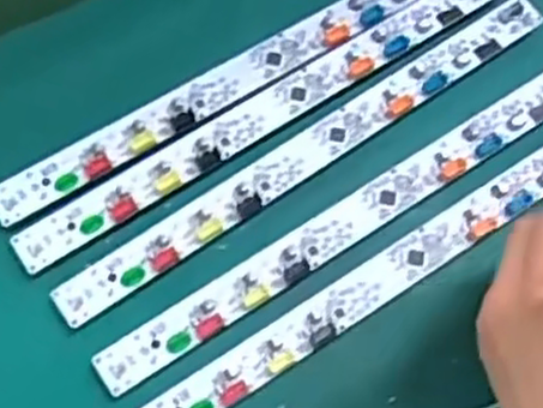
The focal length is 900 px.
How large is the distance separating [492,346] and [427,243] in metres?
0.085

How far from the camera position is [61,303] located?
0.425m

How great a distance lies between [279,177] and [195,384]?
4.32 inches

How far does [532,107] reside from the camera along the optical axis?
1.498ft

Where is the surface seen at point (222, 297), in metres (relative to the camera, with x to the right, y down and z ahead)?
(-0.023, 0.044, 0.423)

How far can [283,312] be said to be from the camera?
0.418 metres

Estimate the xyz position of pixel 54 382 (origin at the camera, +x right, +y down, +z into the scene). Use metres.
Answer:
(-0.100, 0.082, 0.418)

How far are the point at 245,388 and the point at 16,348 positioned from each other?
0.359 ft

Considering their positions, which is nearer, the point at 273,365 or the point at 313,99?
the point at 273,365

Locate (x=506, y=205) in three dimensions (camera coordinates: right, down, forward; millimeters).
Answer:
(114, 1, 436)

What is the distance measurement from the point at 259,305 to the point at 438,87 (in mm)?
147

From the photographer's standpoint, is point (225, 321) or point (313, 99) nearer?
point (225, 321)

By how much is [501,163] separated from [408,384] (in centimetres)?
12.0

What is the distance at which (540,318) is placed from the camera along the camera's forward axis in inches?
13.17

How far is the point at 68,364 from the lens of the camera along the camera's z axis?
1.376 ft

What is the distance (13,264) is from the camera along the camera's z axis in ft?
1.433

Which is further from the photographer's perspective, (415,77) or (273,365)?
(415,77)

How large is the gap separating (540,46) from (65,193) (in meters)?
0.259

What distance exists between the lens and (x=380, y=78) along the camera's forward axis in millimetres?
468

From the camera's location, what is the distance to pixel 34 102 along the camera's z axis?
20.16 inches

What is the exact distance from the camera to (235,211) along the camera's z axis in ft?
1.446
